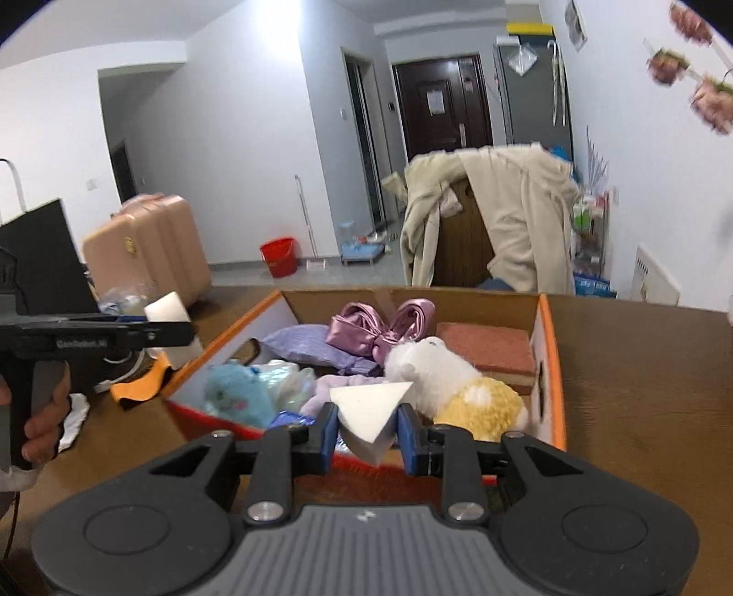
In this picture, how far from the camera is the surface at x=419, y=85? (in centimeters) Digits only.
361.9
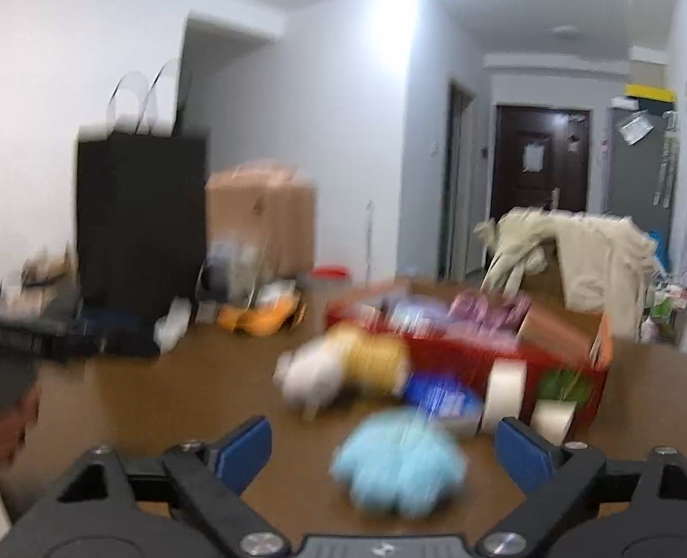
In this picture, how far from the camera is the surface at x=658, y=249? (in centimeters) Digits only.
224.1
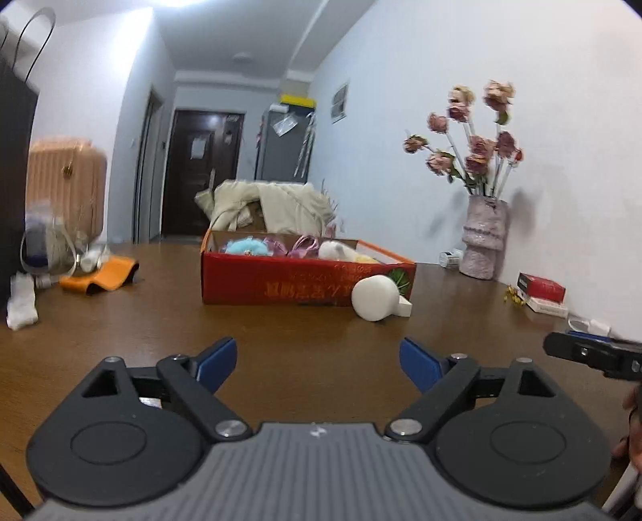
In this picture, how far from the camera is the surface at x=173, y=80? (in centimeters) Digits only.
354.0
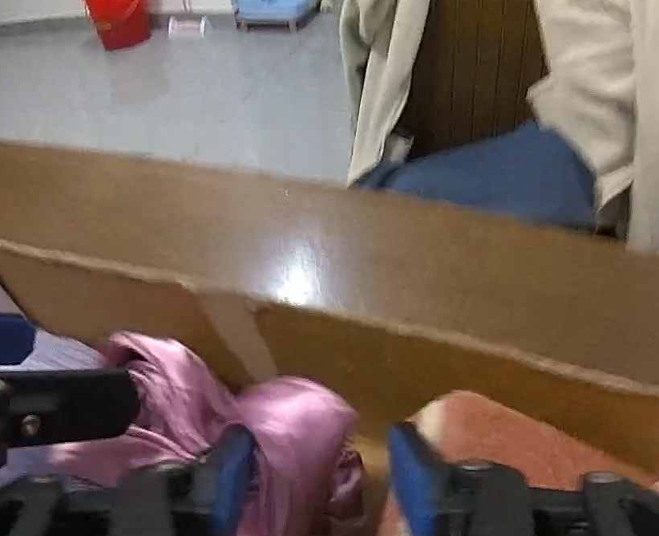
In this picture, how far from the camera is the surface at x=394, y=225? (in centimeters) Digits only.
33.6
